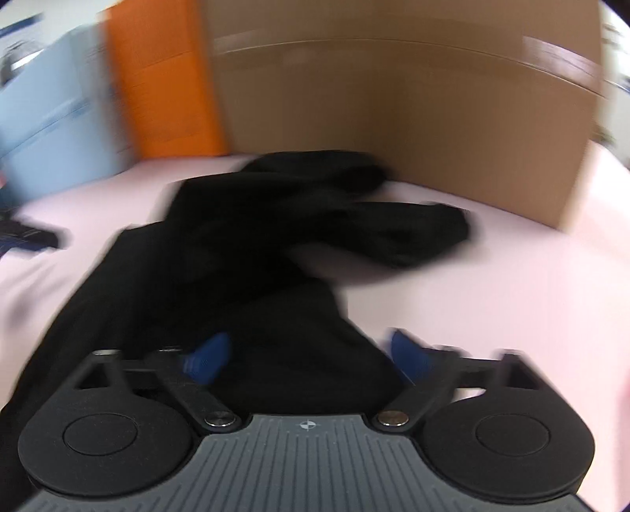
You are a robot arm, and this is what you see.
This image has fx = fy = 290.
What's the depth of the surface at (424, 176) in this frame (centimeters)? 28.1 cm.
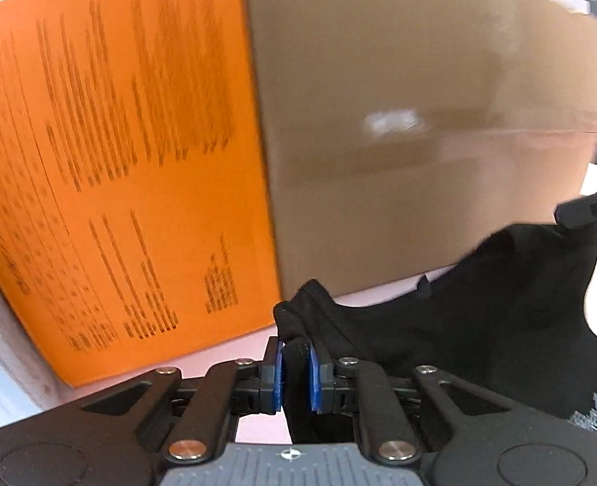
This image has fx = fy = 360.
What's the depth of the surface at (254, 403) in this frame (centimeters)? 9.3 cm.
